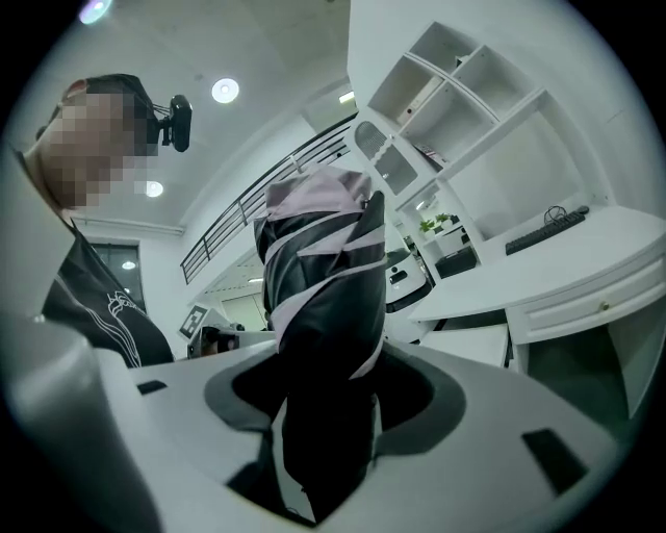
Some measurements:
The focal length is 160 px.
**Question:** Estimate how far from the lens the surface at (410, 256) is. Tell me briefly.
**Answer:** 52.5 in or so.

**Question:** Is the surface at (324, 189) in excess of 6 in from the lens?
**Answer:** Nope.

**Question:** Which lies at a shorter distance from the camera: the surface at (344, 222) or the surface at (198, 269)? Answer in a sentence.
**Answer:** The surface at (344, 222) is in front.

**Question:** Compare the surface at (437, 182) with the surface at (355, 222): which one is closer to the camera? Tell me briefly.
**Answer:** the surface at (355, 222)

